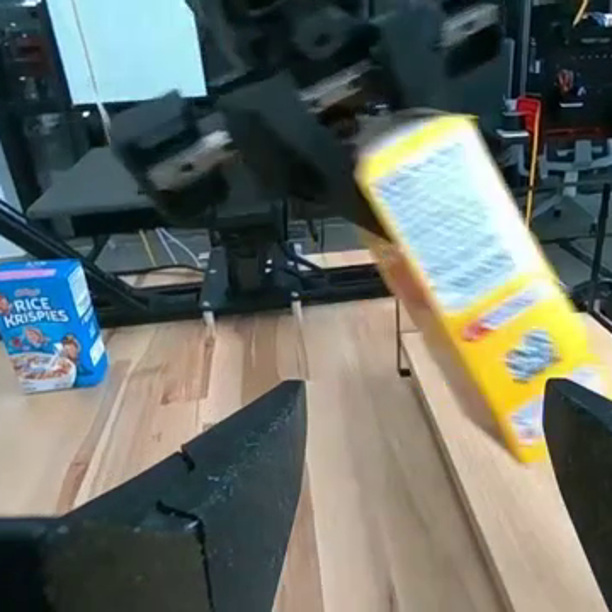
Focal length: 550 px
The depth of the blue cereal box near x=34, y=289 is 503 millimetres.
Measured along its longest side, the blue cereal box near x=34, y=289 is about 129 millimetres.
